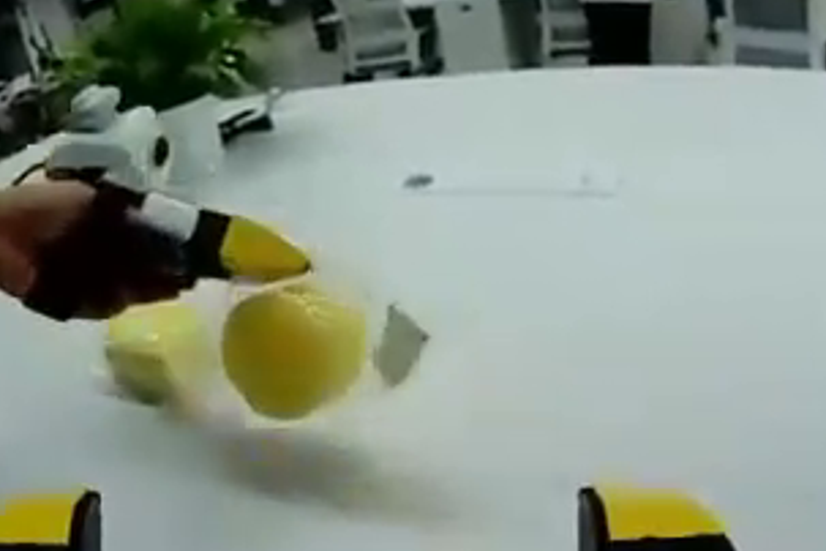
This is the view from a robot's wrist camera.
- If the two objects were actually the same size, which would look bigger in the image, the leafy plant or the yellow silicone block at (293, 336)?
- the yellow silicone block
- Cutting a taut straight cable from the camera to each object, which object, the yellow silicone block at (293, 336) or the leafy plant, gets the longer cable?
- the leafy plant
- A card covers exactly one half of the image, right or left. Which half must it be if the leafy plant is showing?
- right
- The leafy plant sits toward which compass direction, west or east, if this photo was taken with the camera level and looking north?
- west
